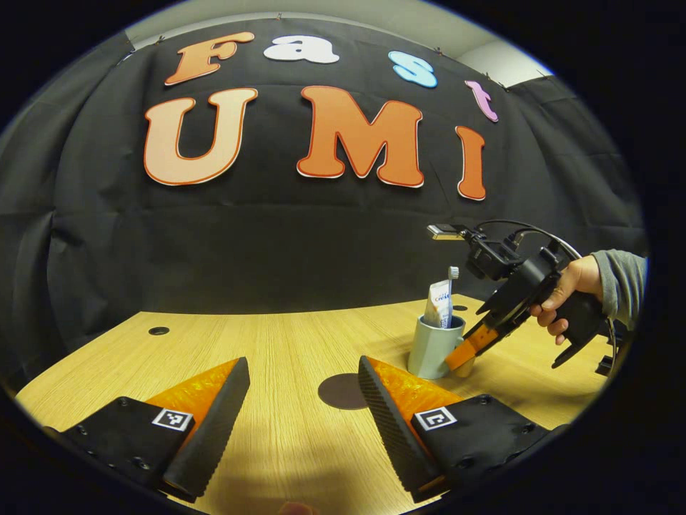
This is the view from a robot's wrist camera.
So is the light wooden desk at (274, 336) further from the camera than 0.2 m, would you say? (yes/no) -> Yes.
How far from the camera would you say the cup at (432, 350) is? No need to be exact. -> 0.32 m.
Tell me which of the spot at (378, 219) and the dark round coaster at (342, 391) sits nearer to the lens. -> The dark round coaster at (342, 391).
